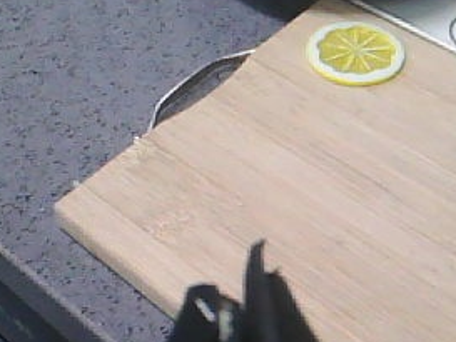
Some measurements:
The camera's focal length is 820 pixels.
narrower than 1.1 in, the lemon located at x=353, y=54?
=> No.
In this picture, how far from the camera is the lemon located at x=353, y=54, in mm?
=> 494 mm.
